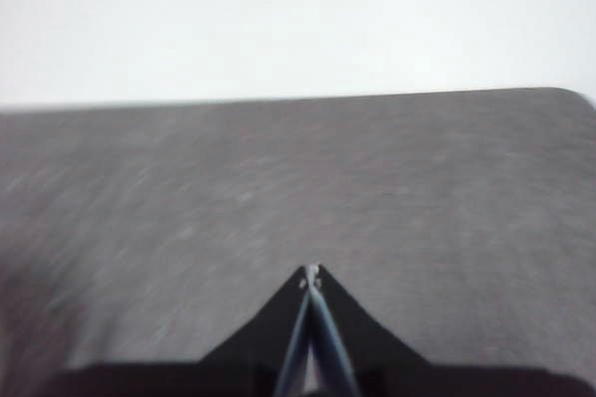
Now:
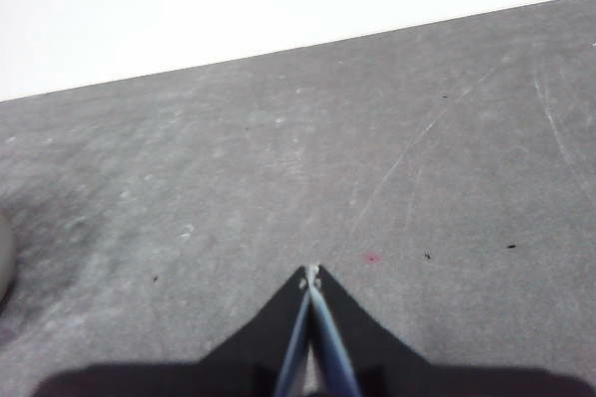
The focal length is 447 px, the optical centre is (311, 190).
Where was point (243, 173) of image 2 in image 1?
[215, 260]
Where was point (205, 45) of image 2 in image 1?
[171, 88]
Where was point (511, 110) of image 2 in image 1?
[440, 222]
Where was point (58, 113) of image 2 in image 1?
[18, 148]
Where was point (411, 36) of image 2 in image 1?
[363, 110]
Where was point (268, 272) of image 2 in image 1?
hidden
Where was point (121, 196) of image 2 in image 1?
[100, 273]
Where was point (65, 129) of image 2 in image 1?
[29, 173]
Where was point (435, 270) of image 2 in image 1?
hidden
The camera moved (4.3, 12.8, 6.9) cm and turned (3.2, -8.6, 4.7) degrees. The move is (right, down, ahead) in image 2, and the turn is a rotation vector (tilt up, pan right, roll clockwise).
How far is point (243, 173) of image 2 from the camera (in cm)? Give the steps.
Match in image 1: (215, 260)
Lens distortion: small
Corrected for the turn = (215, 260) rotated by (-3.2, 8.6, -4.7) degrees = (290, 289)
Parallax in y = 289 - 173 = 116 px
Pixels from centre = 289 - 190 = 99 px
Depth = (focal length * move down - pixels from centre * move ahead) / parallax = (447 * 12.8 - 99 * 6.9) / 116 = (5721.6 - 683.1) / 116 = 5038.5 / 116 = 43.4 cm
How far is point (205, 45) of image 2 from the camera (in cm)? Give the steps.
Match in image 1: (171, 88)
Lens distortion: small
Corrected for the turn = (171, 88) rotated by (-3.2, 8.6, -4.7) degrees = (236, 126)
Parallax in y = 126 - 45 = 81 px
Pixels from centre = 126 - 190 = -64 px
Depth = (focal length * move down - pixels from centre * move ahead) / parallax = (447 * 12.8 - (-64) * 6.9) / 81 = (5721.6 - (-441.6)) / 81 = 6163.2 / 81 = 76.1 cm
